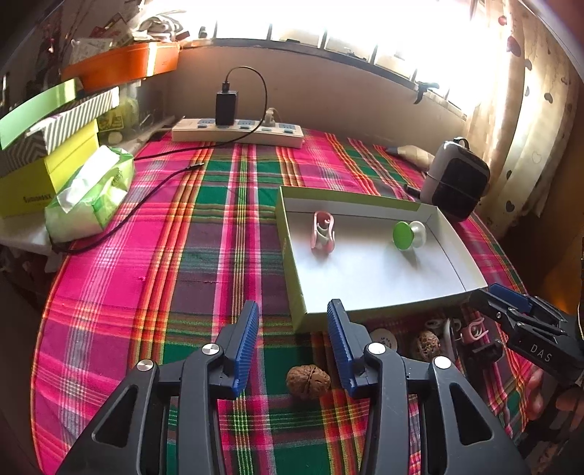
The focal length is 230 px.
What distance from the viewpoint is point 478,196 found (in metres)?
0.288

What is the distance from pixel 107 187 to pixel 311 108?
51.6cm

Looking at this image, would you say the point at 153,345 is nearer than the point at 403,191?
Yes

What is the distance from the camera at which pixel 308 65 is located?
1.404ft

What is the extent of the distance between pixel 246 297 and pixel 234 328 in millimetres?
88

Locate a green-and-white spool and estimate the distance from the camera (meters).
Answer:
(408, 234), 0.238 meters

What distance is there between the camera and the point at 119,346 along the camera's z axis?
124 millimetres

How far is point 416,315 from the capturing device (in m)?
0.193

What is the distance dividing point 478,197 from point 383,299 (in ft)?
0.957

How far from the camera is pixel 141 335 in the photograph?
13.6 cm

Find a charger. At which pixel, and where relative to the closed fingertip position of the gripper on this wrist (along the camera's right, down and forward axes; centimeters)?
[227,108], offset (-11.8, -29.1, 21.3)

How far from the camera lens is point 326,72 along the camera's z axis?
44.2 centimetres

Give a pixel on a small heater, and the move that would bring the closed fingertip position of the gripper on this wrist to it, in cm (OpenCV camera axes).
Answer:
(455, 179), offset (27.1, -14.8, 15.6)

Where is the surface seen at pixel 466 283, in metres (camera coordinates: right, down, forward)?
(0.230, 0.046, 0.228)

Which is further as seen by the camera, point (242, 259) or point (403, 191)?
point (403, 191)

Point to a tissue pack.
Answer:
(92, 194)

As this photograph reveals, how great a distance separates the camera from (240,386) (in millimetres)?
69

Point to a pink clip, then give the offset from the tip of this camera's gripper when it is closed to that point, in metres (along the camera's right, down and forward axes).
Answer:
(322, 232), offset (0.032, -0.051, 0.099)

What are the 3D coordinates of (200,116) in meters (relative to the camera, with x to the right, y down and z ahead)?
(-0.242, -0.349, 0.487)

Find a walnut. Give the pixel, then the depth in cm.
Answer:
[307,380], 11.7 cm

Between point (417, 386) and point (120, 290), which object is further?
point (120, 290)

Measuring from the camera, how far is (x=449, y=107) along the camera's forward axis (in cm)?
48.3

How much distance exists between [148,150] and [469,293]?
1.742ft
